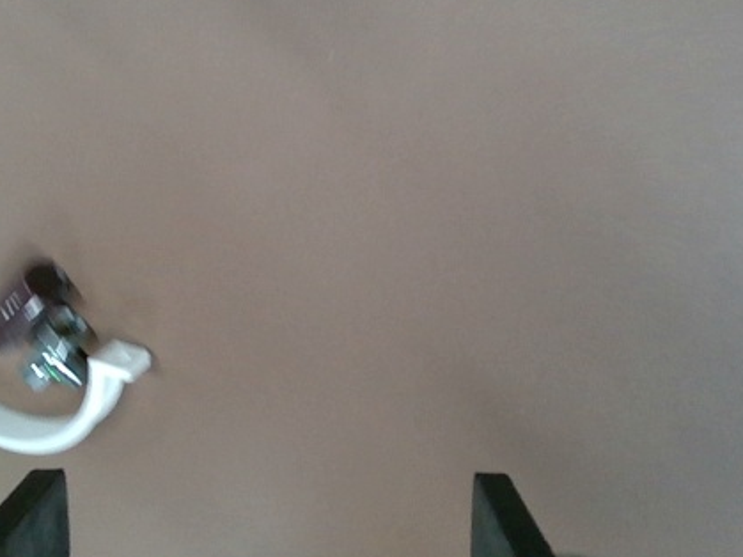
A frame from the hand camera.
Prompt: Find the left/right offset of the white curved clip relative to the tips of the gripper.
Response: 4 inches to the left

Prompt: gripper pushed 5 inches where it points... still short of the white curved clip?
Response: yes

